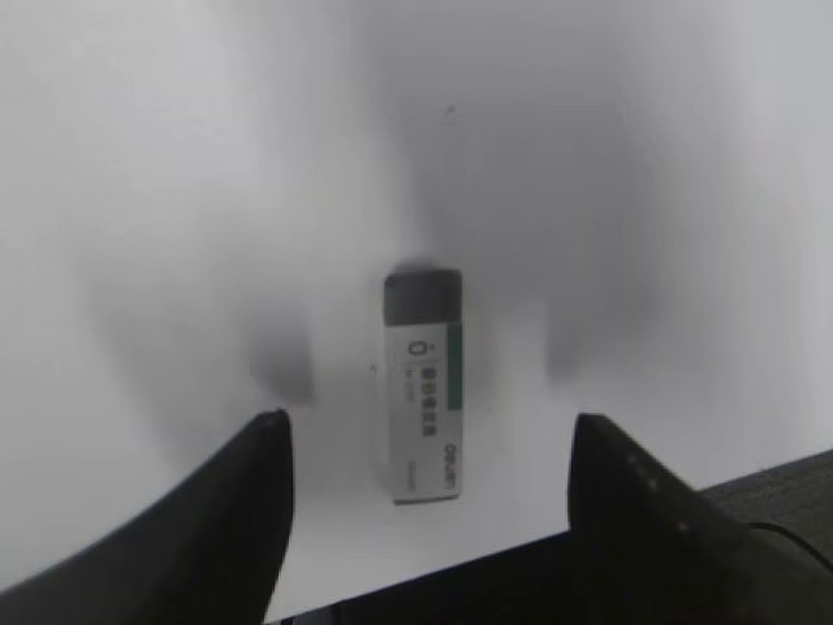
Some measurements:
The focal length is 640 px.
Measured in the wrist cam image, the eraser at column 423, row 383's vertical distance from the end effector's aim line is 1.1 cm up.
The gripper's remaining advance to be level with the eraser at column 423, row 383 is 1.6 cm.
